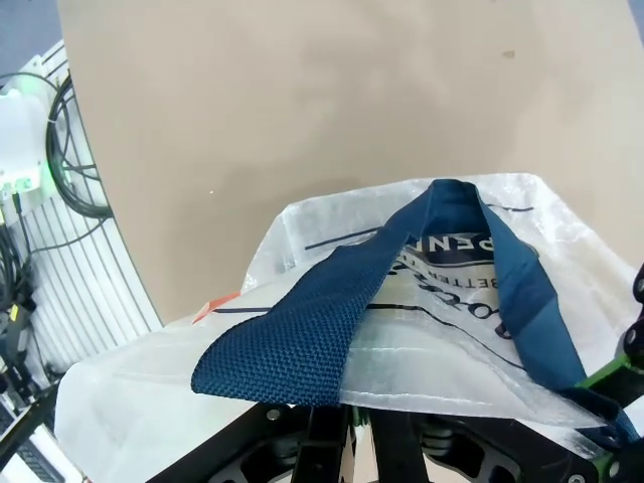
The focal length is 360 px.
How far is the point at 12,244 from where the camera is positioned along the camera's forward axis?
20.16 inches

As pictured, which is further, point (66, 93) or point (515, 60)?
point (66, 93)

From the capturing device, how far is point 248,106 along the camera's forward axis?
1.001 feet

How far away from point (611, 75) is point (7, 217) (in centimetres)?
94.4

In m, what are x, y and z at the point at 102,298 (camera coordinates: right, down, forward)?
(-0.387, 0.087, 0.555)

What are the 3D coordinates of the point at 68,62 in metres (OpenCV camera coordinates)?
(-0.270, -0.198, 0.284)

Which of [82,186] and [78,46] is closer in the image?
[78,46]

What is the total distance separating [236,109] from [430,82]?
0.177m

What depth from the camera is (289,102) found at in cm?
30.4

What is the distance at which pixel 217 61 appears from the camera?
291mm

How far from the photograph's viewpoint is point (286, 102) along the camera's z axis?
30.4 centimetres

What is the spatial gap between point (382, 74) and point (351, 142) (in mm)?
68

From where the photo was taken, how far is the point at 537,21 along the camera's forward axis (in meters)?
0.271

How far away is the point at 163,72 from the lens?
293 millimetres

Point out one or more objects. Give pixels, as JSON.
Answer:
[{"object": "navy strap", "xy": [302, 332]}]

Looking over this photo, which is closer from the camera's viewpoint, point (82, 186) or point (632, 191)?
point (632, 191)

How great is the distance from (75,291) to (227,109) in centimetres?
48.3

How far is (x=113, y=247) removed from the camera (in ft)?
1.735
